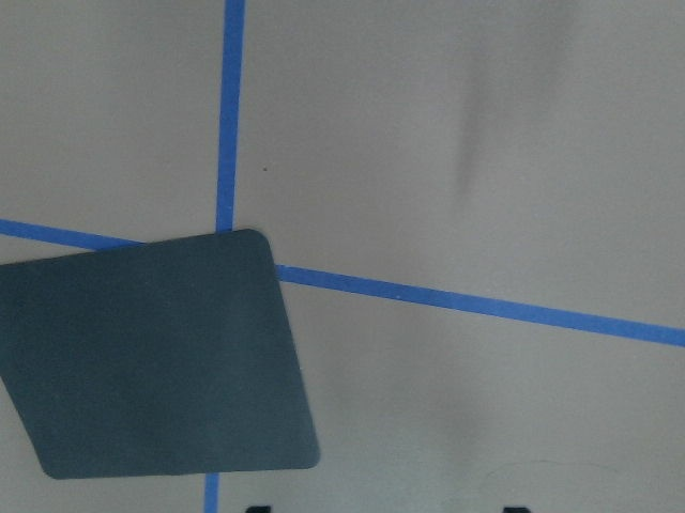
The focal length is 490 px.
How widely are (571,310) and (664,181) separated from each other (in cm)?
7.7

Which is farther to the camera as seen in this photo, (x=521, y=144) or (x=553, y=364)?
(x=553, y=364)

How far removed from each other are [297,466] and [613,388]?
19.7cm

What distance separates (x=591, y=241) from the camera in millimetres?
247

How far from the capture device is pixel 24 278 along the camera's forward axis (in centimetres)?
30.1

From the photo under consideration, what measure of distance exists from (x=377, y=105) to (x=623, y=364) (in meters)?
0.192

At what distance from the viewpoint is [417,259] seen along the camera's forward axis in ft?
0.862

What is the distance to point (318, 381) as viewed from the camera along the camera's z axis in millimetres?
298

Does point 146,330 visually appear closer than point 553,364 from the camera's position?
No

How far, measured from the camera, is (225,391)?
0.308m

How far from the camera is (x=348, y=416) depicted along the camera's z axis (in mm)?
304

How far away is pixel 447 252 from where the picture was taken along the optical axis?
0.259 metres

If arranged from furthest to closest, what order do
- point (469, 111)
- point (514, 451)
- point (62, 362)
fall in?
point (62, 362)
point (514, 451)
point (469, 111)

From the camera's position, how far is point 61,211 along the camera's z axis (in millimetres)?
283

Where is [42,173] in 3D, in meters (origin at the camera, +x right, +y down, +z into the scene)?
(-0.169, -0.046, 0.276)

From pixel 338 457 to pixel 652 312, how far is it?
0.201m

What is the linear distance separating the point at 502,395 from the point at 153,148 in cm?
23.8

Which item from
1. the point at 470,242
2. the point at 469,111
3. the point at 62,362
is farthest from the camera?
the point at 62,362

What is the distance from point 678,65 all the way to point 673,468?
0.735 feet

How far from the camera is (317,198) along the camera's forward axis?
259 millimetres

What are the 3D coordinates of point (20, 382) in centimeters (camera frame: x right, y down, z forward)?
(-21.6, 8.6, 33.0)

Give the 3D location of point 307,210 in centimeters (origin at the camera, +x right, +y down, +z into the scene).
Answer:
(-1.9, -2.4, 26.2)

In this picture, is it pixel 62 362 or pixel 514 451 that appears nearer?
pixel 514 451
